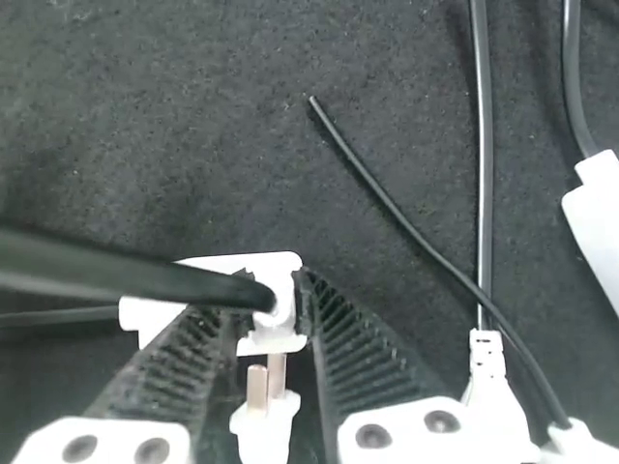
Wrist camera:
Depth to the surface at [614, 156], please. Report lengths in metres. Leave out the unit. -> 0.140
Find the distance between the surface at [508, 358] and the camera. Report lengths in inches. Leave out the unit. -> 5.7
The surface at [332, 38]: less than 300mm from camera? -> yes
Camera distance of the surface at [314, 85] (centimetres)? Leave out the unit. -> 15.0
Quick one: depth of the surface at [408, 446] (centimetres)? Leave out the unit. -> 7.1
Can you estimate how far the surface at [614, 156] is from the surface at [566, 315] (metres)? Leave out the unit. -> 0.054
